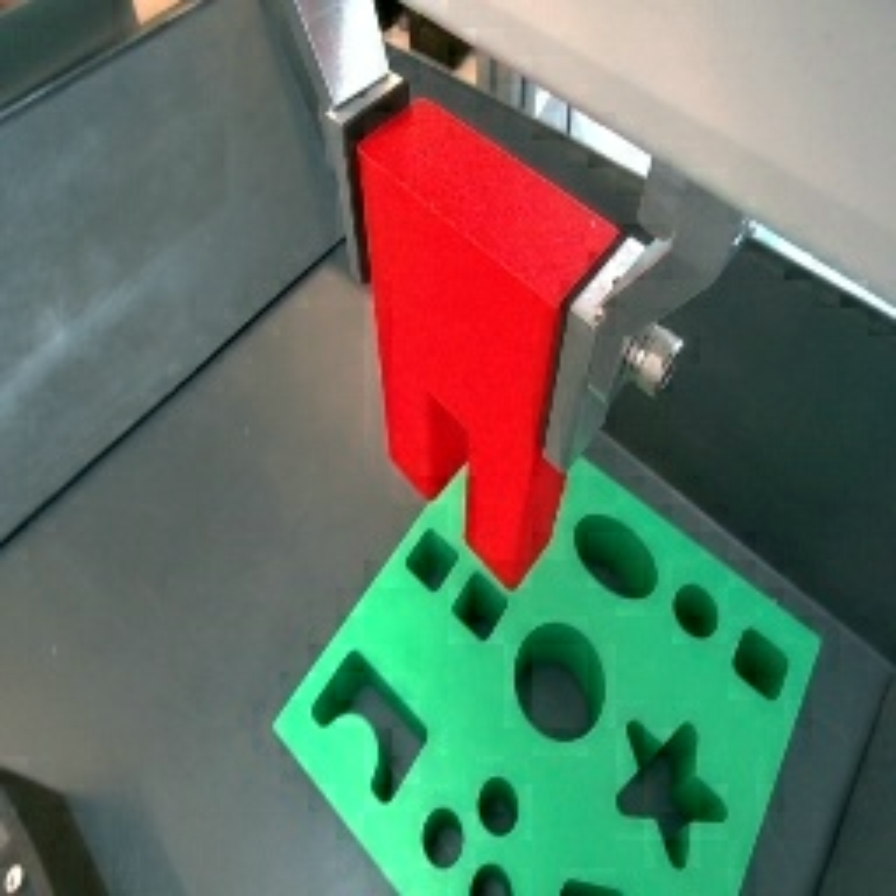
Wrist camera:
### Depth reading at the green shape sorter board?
30.5 centimeters.

